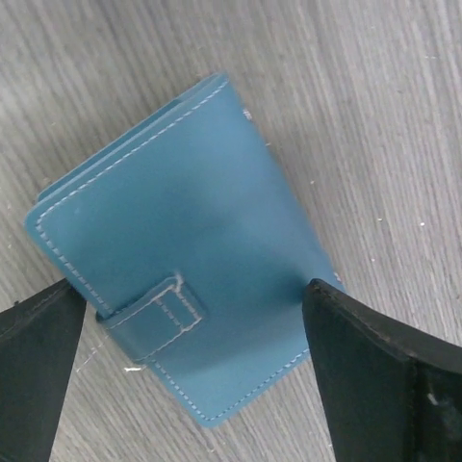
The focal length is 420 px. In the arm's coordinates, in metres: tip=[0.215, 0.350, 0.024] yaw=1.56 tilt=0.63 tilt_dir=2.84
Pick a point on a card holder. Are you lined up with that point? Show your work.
Card holder: pixel (171, 228)
Where the gripper would land if lowered vertically: (190, 286)
Error right in the picture ≈ -0.009 m
Error up in the picture ≈ 0.026 m
Picture right, in the arm's axes = (cos(yaw), sin(yaw)) = (cos(1.56), sin(1.56)) = (0.011, 1.000)
Picture up, in the arm's axes = (-sin(yaw), cos(yaw)) = (-1.000, 0.011)
Move = error right × picture right + error up × picture up = -0.009 × (0.011, 1.000) + 0.026 × (-1.000, 0.011) = (-0.026, -0.009) m
Goal = tip + move = (0.215, 0.350) + (-0.026, -0.009) = (0.189, 0.341) m
Distance to move = √((-0.026)² + (-0.009)²) = 0.028 m
Lined up (within 0.02 m)? 0.028 ≥ 0.02, so no
